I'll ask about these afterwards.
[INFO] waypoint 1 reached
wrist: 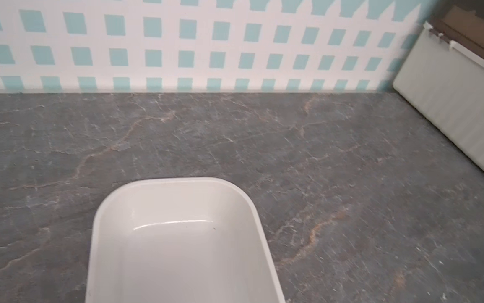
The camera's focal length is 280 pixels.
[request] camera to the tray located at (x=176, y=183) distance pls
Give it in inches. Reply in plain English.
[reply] The camera is 11.7 inches from the tray located at (x=176, y=183).
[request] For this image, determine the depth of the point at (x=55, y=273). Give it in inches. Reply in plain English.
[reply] Roughly 10.3 inches.
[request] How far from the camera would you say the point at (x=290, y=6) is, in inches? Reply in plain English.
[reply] Roughly 21.3 inches from the viewpoint.
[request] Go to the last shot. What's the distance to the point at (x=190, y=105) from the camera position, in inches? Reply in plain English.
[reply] Around 19.8 inches.
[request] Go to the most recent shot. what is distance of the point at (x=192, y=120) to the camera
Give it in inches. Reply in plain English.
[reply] 18.8 inches, roughly.
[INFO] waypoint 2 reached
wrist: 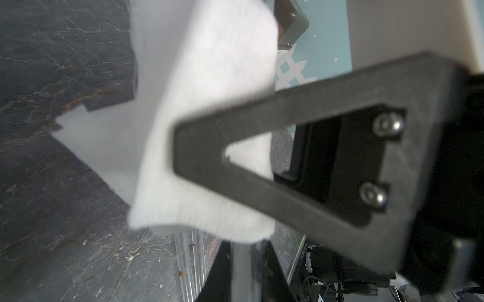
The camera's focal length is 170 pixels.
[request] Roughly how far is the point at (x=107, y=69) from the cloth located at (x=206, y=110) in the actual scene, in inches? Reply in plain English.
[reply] That's roughly 12.3 inches.
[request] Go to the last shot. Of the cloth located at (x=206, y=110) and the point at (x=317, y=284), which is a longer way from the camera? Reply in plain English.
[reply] The point at (x=317, y=284) is deeper.
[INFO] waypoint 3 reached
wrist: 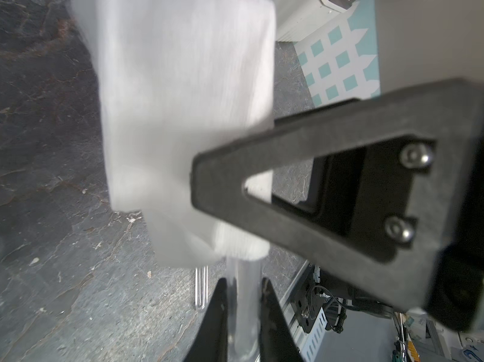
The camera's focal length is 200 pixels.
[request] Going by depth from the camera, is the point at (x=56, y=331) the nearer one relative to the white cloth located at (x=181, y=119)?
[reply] no
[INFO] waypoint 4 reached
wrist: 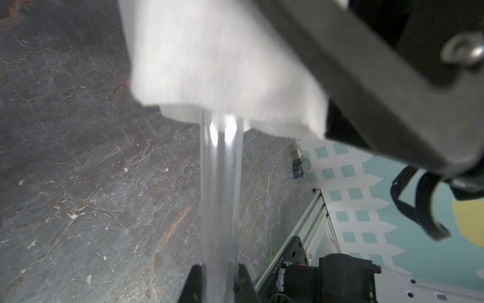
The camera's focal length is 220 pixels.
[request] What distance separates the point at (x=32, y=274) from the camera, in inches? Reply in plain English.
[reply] Looks like 6.0 inches.
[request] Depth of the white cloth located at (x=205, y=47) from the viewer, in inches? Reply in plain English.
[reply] Depth: 2.2 inches.
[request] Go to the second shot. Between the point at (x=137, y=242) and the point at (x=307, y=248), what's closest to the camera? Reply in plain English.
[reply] The point at (x=137, y=242), it seems.
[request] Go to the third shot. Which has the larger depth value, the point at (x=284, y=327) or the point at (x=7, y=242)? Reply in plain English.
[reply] Looks like the point at (x=7, y=242).
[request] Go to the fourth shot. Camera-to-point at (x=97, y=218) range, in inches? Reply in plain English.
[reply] 7.7 inches.
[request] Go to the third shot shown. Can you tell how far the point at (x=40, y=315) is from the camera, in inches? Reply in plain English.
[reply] I'd say 6.1 inches.
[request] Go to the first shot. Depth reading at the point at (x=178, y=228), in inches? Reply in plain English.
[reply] The point at (x=178, y=228) sits about 12.8 inches away.
